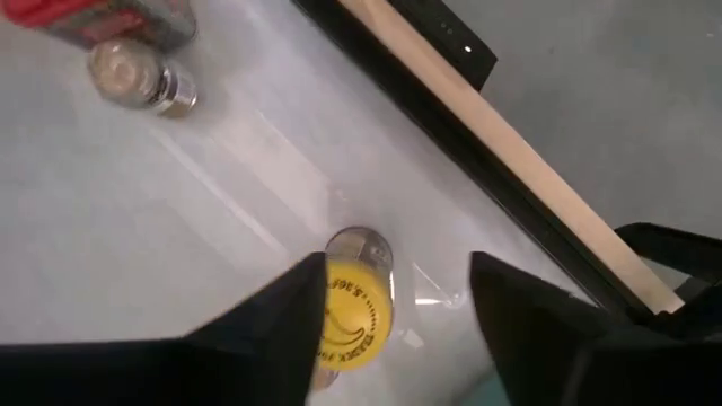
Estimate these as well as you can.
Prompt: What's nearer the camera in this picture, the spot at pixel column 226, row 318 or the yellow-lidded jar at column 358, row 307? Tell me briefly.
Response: Going with the spot at pixel column 226, row 318.

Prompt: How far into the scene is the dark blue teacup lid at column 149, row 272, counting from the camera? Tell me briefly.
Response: This photo doesn't show any dark blue teacup lid.

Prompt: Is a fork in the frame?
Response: no

